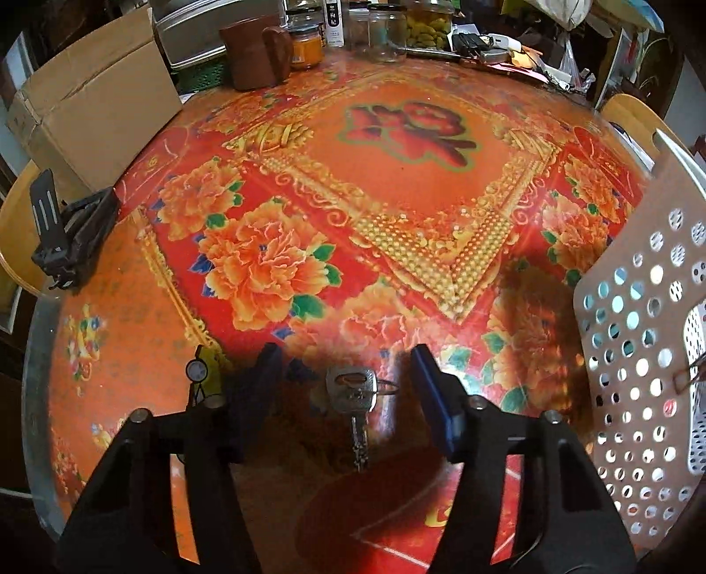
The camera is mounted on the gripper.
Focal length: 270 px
### Checking: how far is the surface at (431, 264) from the surface at (201, 92)? Tell me briefly.
Best guess: 466 mm.

### how far away is the surface at (150, 155) from the brown mug at (256, 53)
Tell me briefly.
Estimated: 193 mm.

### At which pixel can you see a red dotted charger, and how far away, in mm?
I can't spot any red dotted charger.

### Estimate depth: the silver key. Tell me briefly.
It's roughly 118 mm from the lens.

### Can you see whether the surface at (189, 212) or the surface at (242, 302) is farther from the camera? Tell me briefly.
Looks like the surface at (189, 212).

